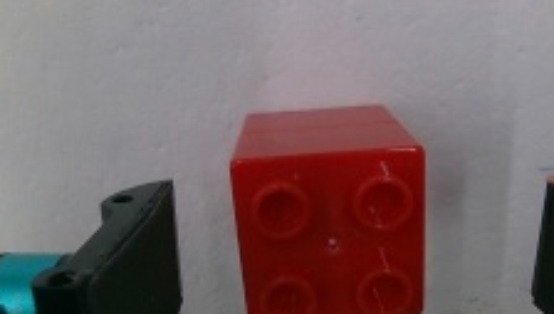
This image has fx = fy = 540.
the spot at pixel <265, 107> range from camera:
12.2 cm
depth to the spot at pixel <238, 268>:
13.3 cm
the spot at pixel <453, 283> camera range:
13.3 cm
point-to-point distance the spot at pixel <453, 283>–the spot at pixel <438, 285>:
0.4 cm
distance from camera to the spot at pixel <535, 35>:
11.7 cm
